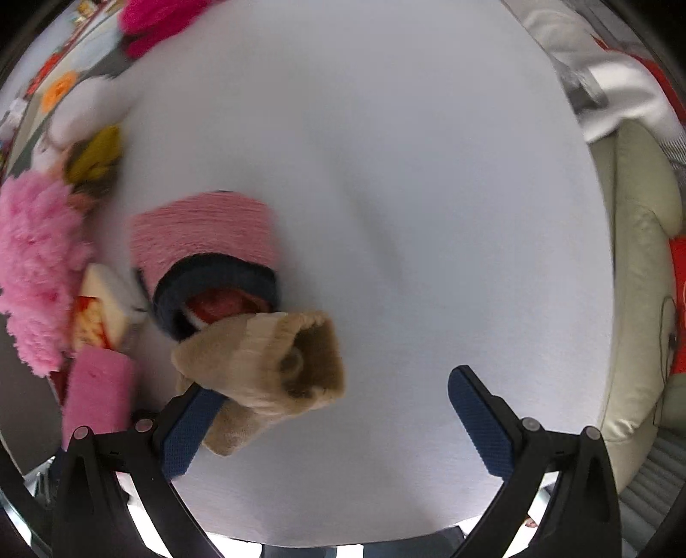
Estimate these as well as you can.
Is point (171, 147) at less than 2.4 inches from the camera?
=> No.
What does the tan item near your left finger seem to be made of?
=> It seems to be made of soft fabric.
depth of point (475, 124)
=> Approximately 5.0 inches.
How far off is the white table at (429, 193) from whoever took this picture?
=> Approximately 5.0 inches.
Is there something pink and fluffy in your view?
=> Yes, there is a fluffy pink thing at the left.
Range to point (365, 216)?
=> Approximately 5.1 inches.
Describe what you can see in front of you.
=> A white table with a tan cloth item, a pink knitted item with a dark band and a cluster of colourful soft things along its left side lies below my gripper, with a pale green padded seat off to the right.
